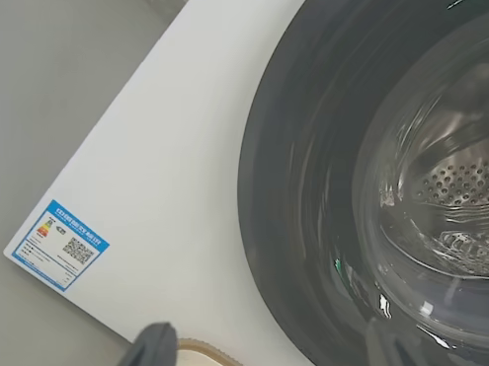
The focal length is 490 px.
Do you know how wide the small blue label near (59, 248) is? About 2.7 in, judging by the image.
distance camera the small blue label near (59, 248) Maybe 19.7 in.
